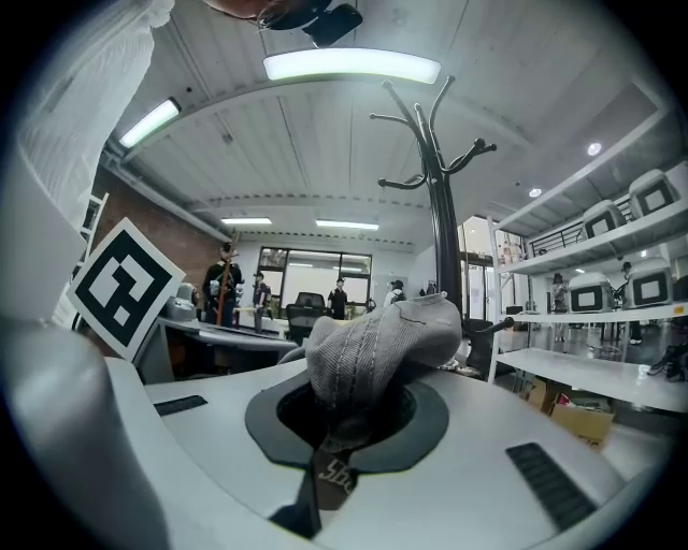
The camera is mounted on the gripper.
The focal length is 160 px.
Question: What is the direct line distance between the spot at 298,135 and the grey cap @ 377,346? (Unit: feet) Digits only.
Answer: 7.5

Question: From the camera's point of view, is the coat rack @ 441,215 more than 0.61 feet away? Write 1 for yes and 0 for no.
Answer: 1

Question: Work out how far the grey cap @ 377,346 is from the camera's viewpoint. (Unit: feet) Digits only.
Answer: 0.2

